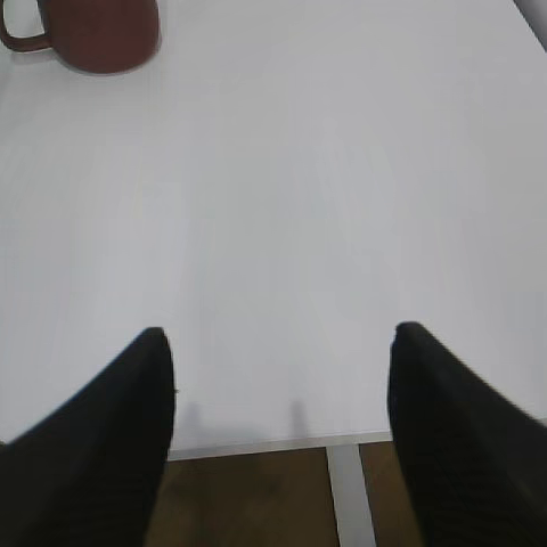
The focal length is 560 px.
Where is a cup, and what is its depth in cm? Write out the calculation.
Pixel: (101, 37)
Edge pixels: (0, 37), (158, 37)
Apparent size = 158 - 0 = 158 px
Real size ~ 11.1 cm
Depth = focal length * real size / apparent size = 560 * 11.1 / 158 = 39.3 cm
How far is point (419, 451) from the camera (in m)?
0.10
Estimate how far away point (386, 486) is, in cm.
26.3
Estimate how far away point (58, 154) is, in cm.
37.9
